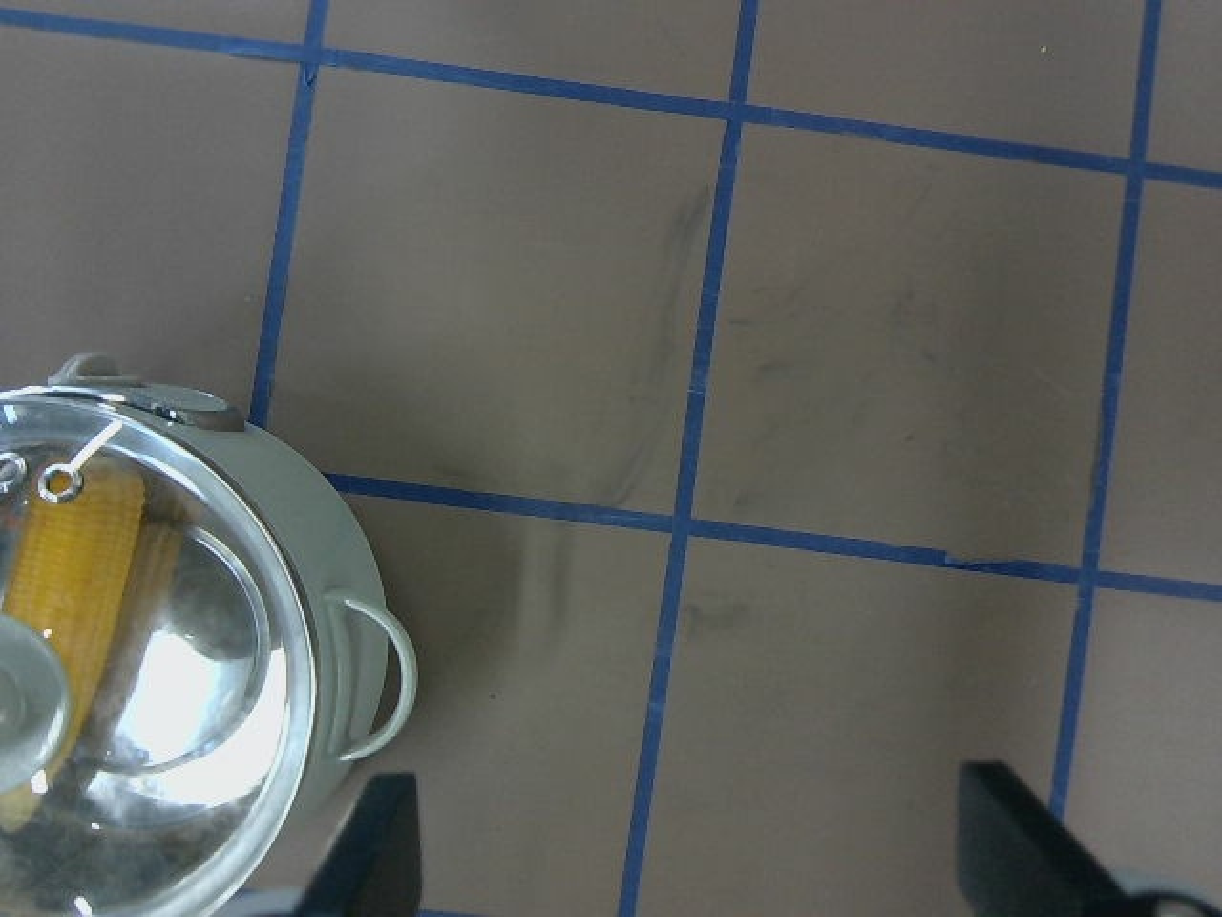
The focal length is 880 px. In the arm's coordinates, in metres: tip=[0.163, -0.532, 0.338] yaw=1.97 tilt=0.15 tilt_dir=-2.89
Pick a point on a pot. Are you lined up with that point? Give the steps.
Pot: at (197, 625)
Going straight down, the gripper lands at: (627, 595)
Gap right in the picture ≈ -0.221 m
Gap up in the picture ≈ -0.008 m
Picture right, in the arm's axes = (cos(yaw), sin(yaw)) = (cos(1.97), sin(1.97)) = (-0.389, 0.921)
Picture up, in the arm's axes = (-sin(yaw), cos(yaw)) = (-0.921, -0.389)
Move = gap right * picture right + gap up * picture up = -0.221 * (-0.389, 0.921) + (-0.008) * (-0.921, -0.389) = (0.093, -0.200) m
New position = tip + move = (0.163, -0.532) + (0.093, -0.200) = (0.256, -0.732) m
Length of the move = sqrt(0.093^2 + (-0.200)^2) = 0.221 m
Lined up (within 0.02 m)? 0.221 >= 0.02, so no
